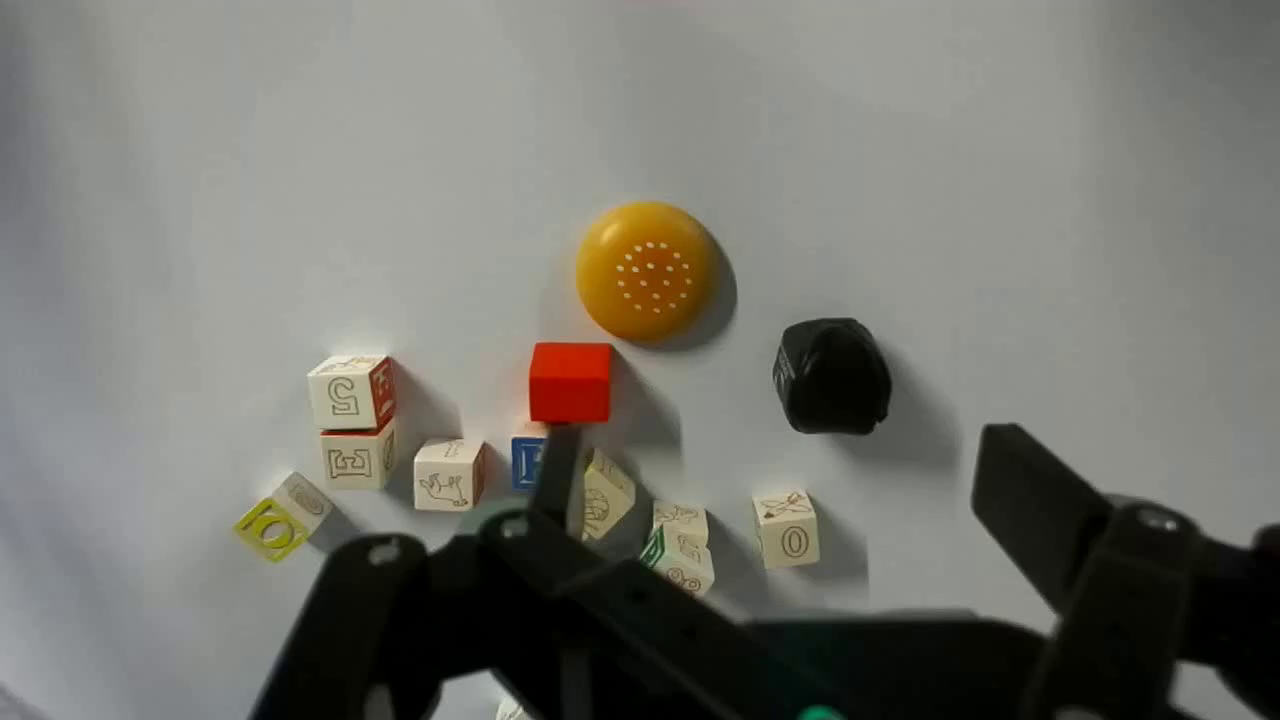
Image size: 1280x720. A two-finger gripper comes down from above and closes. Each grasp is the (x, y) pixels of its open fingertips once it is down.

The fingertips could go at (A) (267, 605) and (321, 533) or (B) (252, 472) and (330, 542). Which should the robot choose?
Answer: B

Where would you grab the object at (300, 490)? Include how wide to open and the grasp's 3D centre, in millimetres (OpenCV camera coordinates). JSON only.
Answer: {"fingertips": [[239, 459], [346, 550]], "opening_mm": 76, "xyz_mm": [-193, 78, 404]}

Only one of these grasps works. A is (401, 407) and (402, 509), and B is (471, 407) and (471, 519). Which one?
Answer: B

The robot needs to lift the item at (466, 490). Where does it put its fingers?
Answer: [[437, 403], [469, 519]]

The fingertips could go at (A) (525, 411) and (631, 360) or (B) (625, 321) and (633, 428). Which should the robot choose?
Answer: A

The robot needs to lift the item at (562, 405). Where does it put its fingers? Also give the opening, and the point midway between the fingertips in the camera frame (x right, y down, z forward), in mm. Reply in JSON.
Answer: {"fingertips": [[547, 317], [593, 433]], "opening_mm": 67, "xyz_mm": [-38, 6, 380]}

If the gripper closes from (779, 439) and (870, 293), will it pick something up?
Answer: Yes

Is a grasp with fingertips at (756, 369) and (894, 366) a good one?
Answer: Yes

